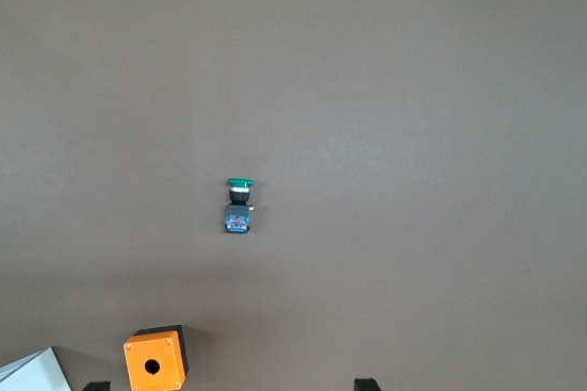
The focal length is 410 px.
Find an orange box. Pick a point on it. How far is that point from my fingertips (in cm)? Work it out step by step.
Where the fingertips would meet: at (233, 387), depth ≈ 16.4 cm
Orange box: at (155, 352), depth ≈ 59.3 cm
Ahead = object depth − fingertip depth = 59.3 − 16.4 = 42.9 cm
Right of the fingertips ≈ -14.1 cm
Down from the fingertips ≈ 10.6 cm
Distance = √(ahead² + right² + down²) = √(42.9² + (-14.1)² + 10.6²) = 46.4 cm
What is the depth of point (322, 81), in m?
0.602
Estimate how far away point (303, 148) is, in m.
0.613
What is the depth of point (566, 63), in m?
0.589
